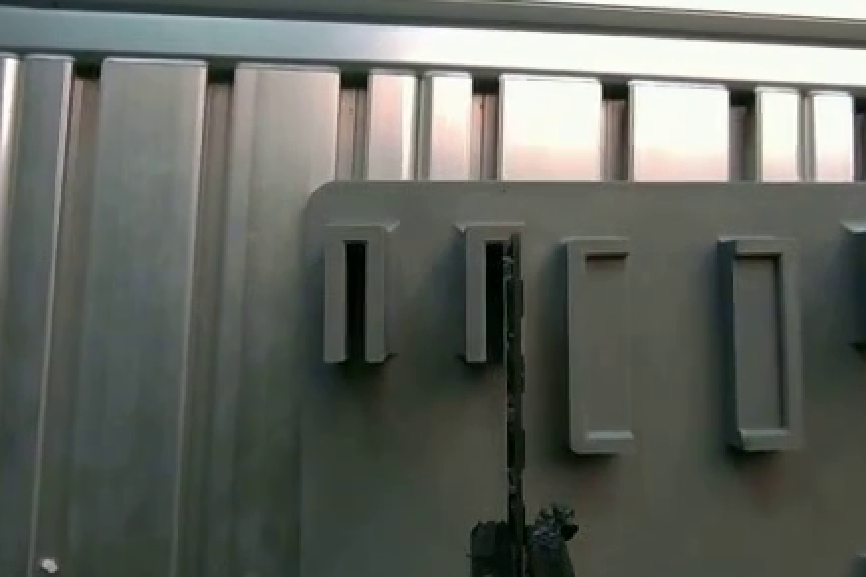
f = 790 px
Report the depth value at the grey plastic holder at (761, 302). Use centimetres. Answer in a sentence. From the viewpoint of this photo, the grey plastic holder at (761, 302) is 21.9 centimeters away.
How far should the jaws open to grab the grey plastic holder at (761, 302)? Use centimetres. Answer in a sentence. Side to side, the width of the grey plastic holder at (761, 302) is about 2.1 centimeters.
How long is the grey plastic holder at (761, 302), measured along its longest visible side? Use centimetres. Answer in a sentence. At its longest, the grey plastic holder at (761, 302) measures roughly 5.8 centimeters.
